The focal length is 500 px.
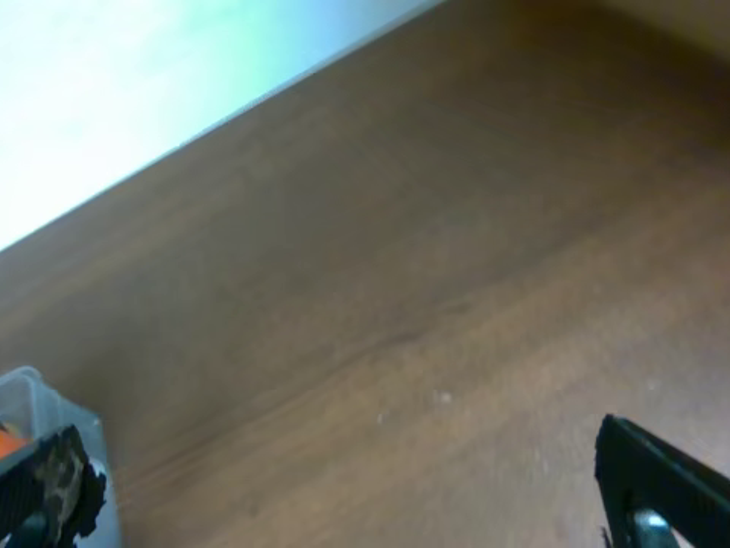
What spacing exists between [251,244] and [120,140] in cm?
25.1

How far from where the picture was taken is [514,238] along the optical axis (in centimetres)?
48.1

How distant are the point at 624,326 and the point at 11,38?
25.46 inches

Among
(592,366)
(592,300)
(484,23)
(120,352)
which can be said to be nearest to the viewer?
(592,366)

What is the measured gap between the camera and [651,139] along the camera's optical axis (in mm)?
510

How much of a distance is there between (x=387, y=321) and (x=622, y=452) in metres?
0.373

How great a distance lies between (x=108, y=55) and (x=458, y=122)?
1.341ft

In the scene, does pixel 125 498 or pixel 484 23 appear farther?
pixel 484 23

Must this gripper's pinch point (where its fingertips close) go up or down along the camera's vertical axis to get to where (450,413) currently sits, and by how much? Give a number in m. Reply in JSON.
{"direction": "down", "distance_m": 0.078}

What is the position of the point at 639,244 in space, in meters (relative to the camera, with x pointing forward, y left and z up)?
(0.453, -0.239, 0.026)

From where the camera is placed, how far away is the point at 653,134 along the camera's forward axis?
1.681 ft

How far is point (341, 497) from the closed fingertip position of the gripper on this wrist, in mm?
325

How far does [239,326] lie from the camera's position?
1.603 ft

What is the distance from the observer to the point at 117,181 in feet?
2.133

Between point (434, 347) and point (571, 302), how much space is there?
122 mm

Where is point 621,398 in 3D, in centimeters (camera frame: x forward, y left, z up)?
(39.0, -19.2, -9.4)

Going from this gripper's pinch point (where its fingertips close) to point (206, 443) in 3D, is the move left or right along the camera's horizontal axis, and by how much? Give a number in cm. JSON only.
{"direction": "left", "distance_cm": 13.4}

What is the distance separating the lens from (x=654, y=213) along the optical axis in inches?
18.35

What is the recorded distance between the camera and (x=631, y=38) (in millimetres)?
590

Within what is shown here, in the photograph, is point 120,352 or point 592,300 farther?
point 120,352

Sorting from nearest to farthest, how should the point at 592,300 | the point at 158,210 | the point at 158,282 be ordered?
1. the point at 592,300
2. the point at 158,282
3. the point at 158,210

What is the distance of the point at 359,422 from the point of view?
0.416 meters

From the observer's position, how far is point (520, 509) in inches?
14.27

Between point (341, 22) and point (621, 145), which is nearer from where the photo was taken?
point (621, 145)

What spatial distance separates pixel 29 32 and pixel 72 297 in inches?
11.44

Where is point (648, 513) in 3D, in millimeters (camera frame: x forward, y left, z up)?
(76, -42, -35)

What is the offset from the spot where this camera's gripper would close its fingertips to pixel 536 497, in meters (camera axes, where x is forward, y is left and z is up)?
(0.270, -0.130, -0.125)
